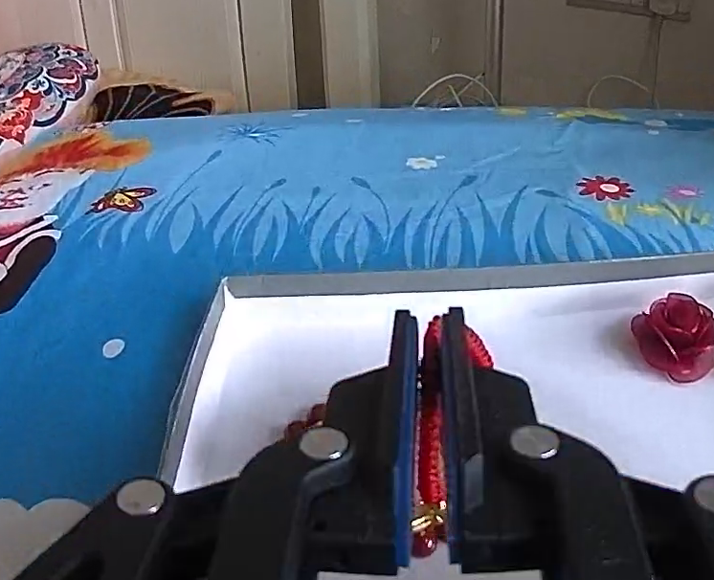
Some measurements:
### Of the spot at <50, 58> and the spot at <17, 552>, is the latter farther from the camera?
No

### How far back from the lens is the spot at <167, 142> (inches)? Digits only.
17

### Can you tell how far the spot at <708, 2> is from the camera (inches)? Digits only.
25

